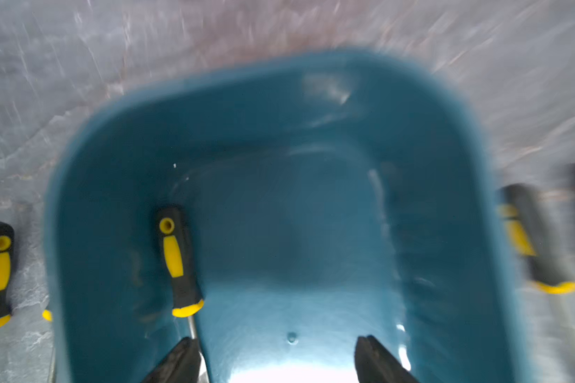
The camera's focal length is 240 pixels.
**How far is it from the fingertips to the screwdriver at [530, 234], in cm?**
15.2

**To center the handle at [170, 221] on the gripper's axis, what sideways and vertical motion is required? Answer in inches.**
left 2.4, up 0.9

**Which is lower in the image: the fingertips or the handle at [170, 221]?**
the fingertips

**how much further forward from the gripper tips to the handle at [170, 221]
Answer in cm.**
5.5

